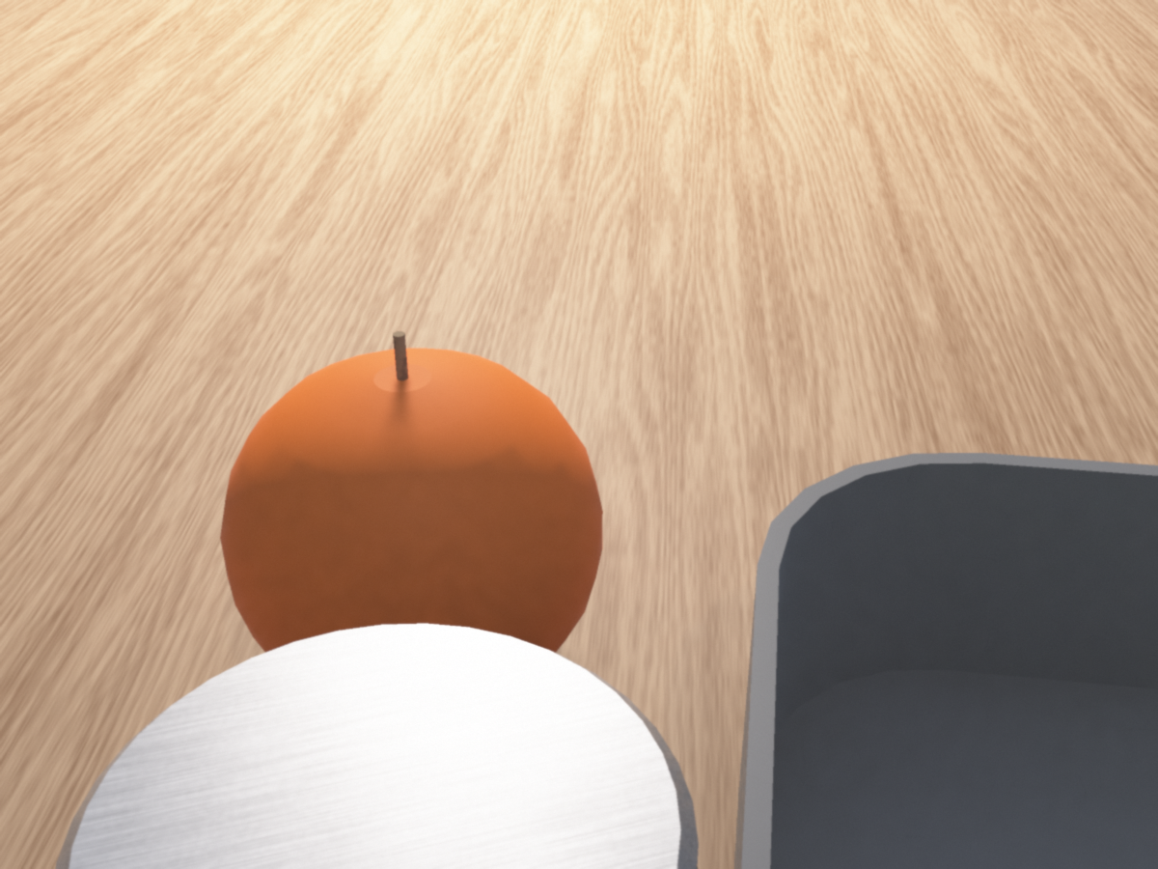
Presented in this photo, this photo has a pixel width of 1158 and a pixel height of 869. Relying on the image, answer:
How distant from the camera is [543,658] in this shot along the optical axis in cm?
16.5

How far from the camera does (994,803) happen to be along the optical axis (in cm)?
27.3

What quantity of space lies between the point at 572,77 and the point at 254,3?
25.7 cm

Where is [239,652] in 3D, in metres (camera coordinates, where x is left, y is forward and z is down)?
(0.081, 0.318, 0.052)

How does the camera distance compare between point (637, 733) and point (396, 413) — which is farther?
point (396, 413)

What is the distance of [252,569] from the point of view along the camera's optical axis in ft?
0.87

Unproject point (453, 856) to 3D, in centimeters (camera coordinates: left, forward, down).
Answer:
(1.3, 13.9, 4.4)

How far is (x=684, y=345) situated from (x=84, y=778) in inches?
9.47

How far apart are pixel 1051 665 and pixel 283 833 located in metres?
0.21

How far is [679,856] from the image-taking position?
13.9 cm

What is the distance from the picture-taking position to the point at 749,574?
0.34m

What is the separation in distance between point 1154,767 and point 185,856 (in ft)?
0.71

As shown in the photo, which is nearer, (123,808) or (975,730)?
(123,808)

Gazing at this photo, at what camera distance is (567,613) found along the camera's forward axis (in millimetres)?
278

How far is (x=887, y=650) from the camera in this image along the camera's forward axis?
11.94 inches

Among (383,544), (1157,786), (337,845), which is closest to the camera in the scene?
(337,845)

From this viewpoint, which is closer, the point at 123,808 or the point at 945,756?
the point at 123,808

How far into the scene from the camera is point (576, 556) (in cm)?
27.5

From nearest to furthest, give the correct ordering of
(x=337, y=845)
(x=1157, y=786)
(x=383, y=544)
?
(x=337, y=845) → (x=383, y=544) → (x=1157, y=786)

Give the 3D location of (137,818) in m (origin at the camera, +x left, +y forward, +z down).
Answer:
(0.048, 0.144, 0.041)

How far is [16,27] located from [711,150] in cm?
45.1

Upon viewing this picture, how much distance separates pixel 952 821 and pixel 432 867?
0.534 feet

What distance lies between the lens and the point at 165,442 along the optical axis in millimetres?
398
